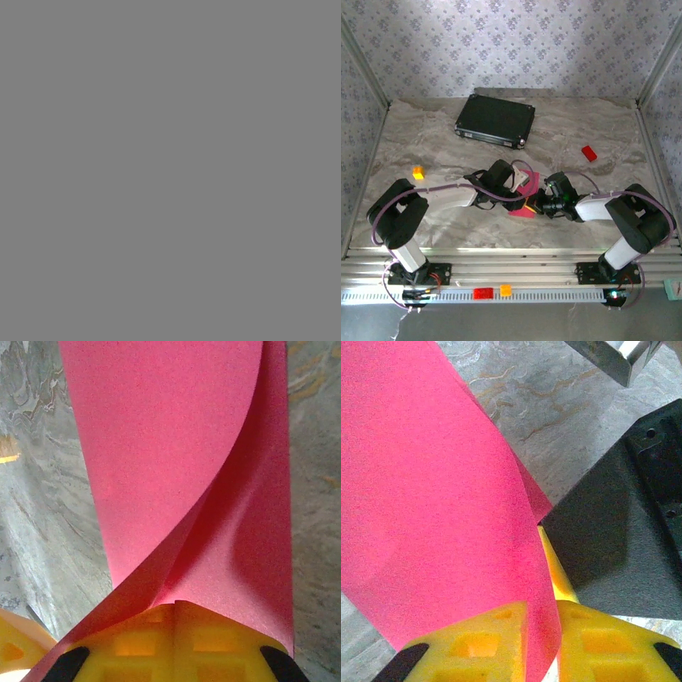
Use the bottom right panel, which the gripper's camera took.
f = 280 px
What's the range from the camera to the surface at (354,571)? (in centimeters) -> 12
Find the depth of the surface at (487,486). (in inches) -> 5
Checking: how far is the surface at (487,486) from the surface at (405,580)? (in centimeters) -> 5
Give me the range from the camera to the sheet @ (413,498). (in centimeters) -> 13
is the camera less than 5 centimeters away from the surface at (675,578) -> no
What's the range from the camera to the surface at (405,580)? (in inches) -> 5
